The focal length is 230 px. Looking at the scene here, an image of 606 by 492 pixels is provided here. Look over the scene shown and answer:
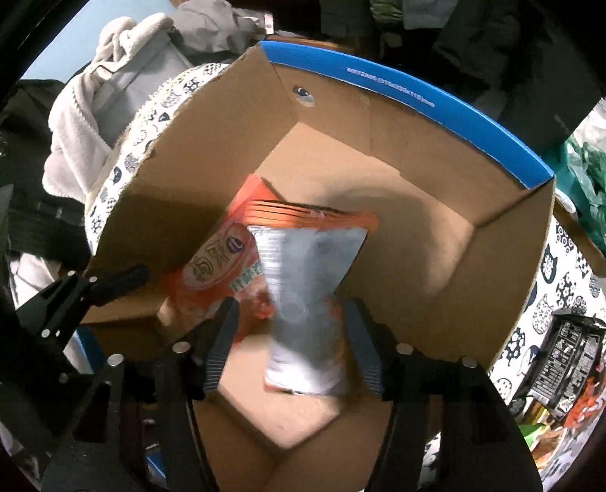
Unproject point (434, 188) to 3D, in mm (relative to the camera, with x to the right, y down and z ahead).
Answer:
(120, -48, 168)

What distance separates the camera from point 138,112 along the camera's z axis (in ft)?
1.055

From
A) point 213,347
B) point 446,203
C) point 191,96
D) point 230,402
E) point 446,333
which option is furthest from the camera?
point 230,402

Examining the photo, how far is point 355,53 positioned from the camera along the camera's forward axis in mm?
437

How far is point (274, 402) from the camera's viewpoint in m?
0.183

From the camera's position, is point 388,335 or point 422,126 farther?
point 422,126

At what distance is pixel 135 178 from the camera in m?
0.138

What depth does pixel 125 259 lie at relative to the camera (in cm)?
16.6

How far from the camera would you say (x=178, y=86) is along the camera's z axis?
1.031 feet

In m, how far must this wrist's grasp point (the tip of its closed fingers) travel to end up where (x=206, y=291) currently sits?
0.094

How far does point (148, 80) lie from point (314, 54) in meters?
0.380

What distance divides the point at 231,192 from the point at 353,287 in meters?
0.150

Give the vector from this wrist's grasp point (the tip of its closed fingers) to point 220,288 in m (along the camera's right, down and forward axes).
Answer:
(-0.062, 0.000, 0.057)

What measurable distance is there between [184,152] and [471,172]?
209mm

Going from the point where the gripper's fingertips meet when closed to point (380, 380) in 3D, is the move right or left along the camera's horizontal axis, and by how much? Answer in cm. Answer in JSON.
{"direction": "right", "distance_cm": 2.9}

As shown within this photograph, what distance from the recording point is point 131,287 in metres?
0.149

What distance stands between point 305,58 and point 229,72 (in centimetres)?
5.9

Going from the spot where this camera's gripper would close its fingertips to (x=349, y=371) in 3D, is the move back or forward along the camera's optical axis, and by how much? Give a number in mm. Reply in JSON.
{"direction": "forward", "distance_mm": 43}

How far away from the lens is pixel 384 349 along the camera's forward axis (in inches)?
2.97

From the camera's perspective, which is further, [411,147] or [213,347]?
[411,147]

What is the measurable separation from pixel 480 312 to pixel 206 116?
0.732 ft

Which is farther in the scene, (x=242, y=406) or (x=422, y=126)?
(x=242, y=406)

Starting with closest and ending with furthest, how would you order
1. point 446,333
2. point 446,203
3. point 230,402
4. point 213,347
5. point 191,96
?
point 213,347
point 446,333
point 191,96
point 446,203
point 230,402

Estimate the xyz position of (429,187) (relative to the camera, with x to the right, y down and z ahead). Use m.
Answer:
(0.118, -0.050, 0.173)

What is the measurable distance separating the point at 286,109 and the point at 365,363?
0.228 metres

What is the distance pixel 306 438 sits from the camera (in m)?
0.166

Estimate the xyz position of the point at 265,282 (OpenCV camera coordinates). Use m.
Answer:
(-0.022, 0.030, 0.182)
